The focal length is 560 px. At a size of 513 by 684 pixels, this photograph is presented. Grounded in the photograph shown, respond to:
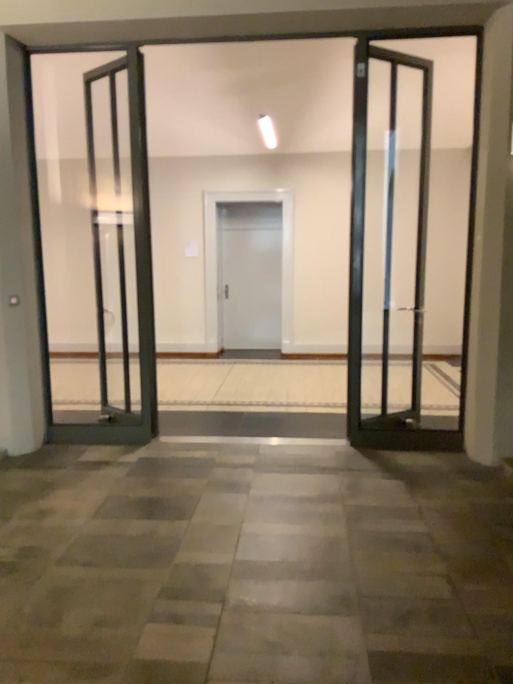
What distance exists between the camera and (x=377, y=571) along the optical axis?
8.98ft

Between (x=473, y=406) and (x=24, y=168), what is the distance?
3763 mm

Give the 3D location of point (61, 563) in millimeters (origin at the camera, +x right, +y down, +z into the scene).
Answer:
(-979, 1158, 2838)

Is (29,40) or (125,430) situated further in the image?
(125,430)

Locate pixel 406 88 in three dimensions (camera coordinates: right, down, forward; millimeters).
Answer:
(1216, -1988, 4535)

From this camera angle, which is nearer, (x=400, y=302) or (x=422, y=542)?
(x=422, y=542)

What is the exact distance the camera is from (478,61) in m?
3.88

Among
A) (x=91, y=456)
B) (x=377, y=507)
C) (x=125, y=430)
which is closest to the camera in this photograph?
(x=377, y=507)

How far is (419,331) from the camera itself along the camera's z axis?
482 cm

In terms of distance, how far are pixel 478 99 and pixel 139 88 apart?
8.16 feet

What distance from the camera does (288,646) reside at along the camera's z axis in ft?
7.29

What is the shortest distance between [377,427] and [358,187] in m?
1.96

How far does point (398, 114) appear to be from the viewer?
15.0 ft

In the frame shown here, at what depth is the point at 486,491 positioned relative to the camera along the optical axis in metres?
3.65

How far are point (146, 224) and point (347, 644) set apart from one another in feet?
10.9

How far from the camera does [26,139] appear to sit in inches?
164

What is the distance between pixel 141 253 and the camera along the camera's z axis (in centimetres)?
452

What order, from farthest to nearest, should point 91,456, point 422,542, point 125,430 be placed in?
point 125,430 → point 91,456 → point 422,542

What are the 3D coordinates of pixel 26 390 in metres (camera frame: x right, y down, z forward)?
(-1.78, 0.43, 4.38)

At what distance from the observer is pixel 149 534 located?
3121 mm

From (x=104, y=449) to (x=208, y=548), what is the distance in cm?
180

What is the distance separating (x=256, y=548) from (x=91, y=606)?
0.88 meters

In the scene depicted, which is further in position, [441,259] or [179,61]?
[441,259]
